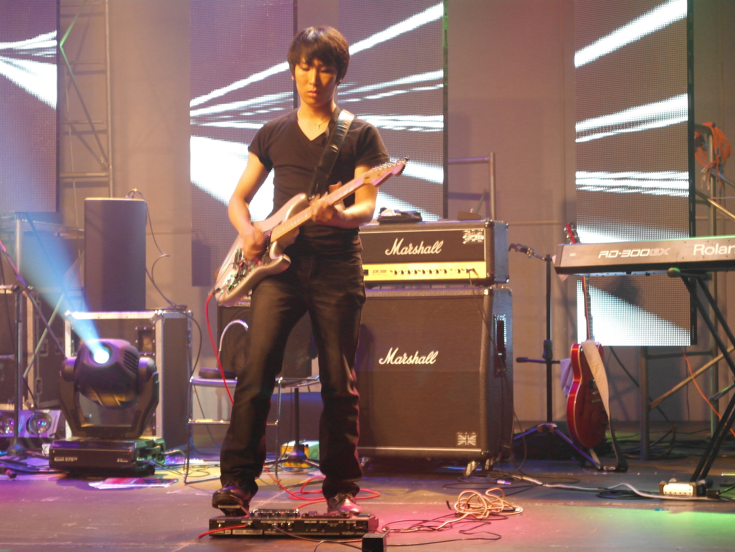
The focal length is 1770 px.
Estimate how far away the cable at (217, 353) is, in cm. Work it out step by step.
Endpoints: (212, 289), (231, 404)
Actual size ≈ 38.5 cm
Size in pixels = sqrt((231 - 212)^2 + (404 - 289)^2) = 117 px
Distance = focal length * actual size / size in pixels = 1770 * 38.5 / 117 = 582.4 cm
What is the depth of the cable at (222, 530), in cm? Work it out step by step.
Endpoints: (197, 537), (247, 524)
Actual size ≈ 16.0 cm
Size in pixels = sqrt((247 - 197)^2 + (537 - 524)^2) = 52 px
Distance = focal length * actual size / size in pixels = 1770 * 16.0 / 52 = 544.6 cm
